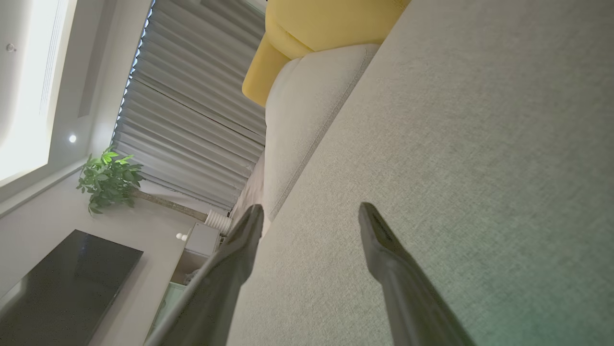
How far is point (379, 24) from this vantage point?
543 millimetres

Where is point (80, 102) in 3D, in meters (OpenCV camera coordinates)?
(-2.916, -1.148, 2.907)

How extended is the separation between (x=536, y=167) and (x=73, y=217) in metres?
3.766

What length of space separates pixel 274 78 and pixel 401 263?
115.20 inches

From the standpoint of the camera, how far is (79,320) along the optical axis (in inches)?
72.49

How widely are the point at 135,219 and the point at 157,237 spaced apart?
15.80 inches

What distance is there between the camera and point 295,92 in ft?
3.247

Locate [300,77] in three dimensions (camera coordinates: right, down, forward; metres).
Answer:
(-0.030, -0.509, 1.043)

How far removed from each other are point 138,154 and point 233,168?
4.793ft

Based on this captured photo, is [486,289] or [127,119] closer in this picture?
[486,289]

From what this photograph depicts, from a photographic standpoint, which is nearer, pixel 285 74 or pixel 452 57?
pixel 452 57

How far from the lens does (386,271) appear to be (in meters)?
0.076

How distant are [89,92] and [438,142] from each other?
428.7cm

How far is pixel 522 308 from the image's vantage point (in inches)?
4.04

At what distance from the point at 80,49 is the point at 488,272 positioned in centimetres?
392.6

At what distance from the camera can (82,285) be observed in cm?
205.0

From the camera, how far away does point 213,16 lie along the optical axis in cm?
301.5

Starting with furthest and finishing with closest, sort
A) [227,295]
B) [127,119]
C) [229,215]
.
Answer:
1. [229,215]
2. [127,119]
3. [227,295]

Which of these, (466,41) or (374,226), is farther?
(466,41)

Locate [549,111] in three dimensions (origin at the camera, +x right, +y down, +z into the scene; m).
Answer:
(0.130, -0.043, 0.120)

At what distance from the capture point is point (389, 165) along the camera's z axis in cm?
21.1

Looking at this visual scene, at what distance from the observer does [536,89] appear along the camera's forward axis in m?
0.130

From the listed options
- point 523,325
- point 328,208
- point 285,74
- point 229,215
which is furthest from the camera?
point 229,215
